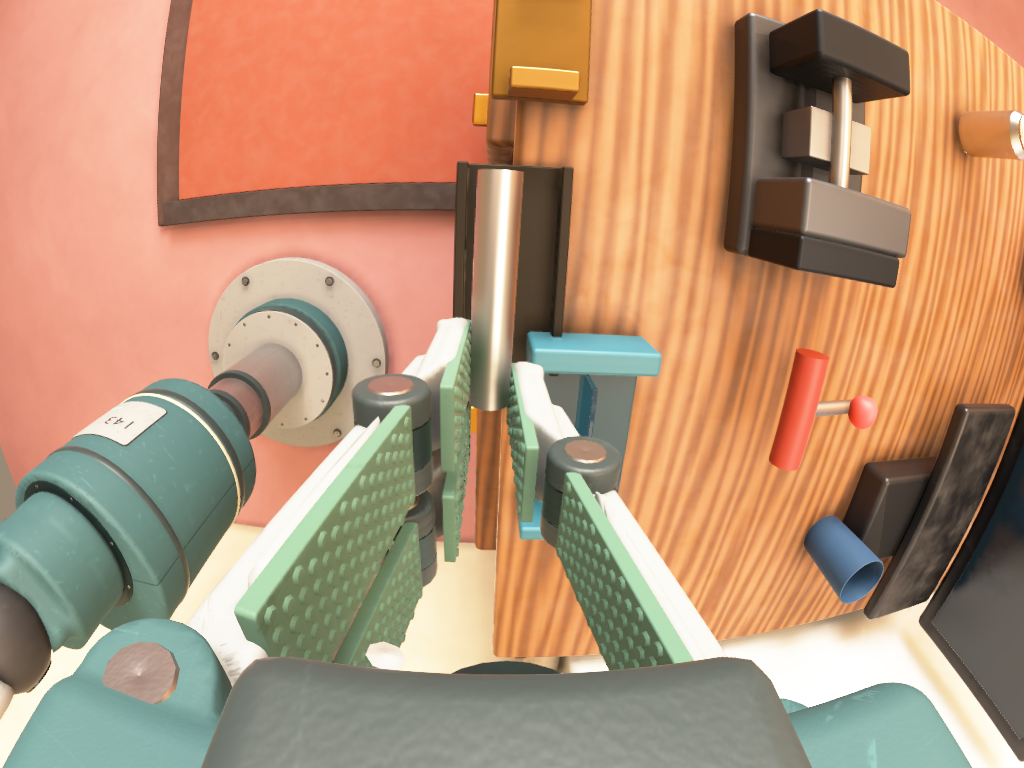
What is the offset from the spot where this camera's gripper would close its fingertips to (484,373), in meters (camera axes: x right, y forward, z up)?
(-0.002, 0.003, 0.015)

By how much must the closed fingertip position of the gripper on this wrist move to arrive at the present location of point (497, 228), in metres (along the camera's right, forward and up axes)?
(0.003, -0.017, 0.064)

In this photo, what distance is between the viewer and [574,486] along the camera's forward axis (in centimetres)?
11.2

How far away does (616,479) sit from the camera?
0.12m

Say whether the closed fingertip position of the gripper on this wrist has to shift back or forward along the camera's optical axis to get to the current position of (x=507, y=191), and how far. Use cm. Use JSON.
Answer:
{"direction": "back", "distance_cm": 2.1}

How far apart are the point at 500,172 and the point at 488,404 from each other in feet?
0.28

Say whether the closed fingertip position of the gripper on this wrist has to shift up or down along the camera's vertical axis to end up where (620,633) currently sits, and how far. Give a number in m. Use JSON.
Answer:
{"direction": "down", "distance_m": 0.037}

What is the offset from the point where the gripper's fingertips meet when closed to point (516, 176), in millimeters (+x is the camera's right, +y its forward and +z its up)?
(10, -21, 82)

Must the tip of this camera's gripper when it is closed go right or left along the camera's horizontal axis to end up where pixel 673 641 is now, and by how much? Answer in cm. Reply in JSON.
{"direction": "right", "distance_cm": 3.5}

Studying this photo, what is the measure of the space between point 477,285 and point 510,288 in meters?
0.01

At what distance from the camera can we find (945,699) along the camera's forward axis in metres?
0.50

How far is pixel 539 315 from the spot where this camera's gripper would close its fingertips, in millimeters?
309

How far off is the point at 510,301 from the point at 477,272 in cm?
1.6

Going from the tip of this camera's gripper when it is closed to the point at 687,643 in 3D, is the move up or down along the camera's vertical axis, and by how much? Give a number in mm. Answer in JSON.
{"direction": "down", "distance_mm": 31}

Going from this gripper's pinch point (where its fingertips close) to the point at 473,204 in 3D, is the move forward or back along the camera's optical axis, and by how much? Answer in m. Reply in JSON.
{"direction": "forward", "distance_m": 0.255}

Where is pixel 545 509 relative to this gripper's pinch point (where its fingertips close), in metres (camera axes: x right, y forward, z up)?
(0.017, -0.047, -0.023)

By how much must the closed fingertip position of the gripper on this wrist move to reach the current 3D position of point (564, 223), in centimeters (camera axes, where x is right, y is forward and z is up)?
(5.6, 24.3, 15.6)

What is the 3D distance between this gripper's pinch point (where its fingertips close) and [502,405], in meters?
0.01

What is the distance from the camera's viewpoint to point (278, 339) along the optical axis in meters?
1.12

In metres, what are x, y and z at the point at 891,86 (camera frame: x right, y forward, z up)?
(0.344, 0.283, 0.269)
